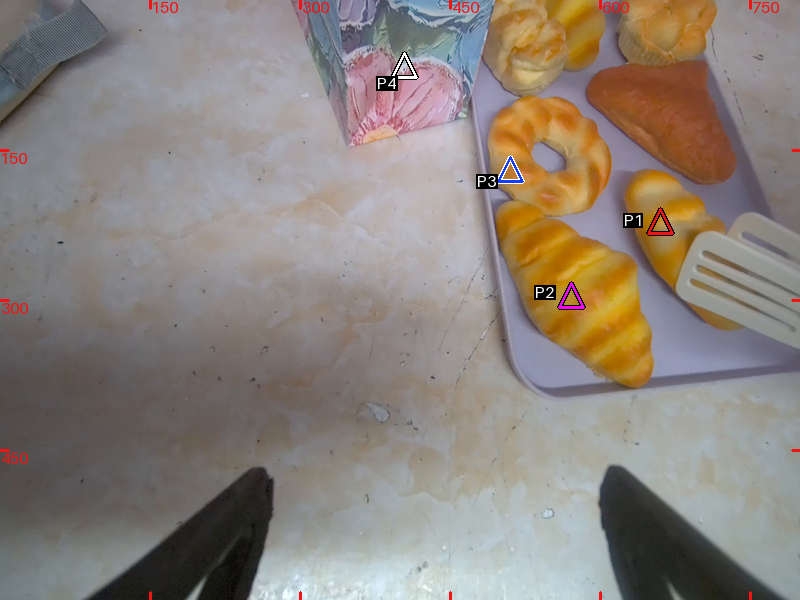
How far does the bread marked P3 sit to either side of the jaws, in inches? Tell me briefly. I'd say 2.4 inches right.
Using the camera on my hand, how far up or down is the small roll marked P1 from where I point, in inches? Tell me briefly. About 0.8 inches up.
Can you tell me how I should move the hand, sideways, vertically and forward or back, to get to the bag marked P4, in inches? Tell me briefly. To get to the bag marked P4: 0.7 inches left, 4.5 inches up and 8.6 inches forward.
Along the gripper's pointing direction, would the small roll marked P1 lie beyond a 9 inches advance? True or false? false
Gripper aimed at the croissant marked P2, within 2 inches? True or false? false
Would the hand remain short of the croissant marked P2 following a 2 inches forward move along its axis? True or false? true
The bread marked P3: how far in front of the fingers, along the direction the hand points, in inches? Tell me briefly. Approximately 8.5 inches.
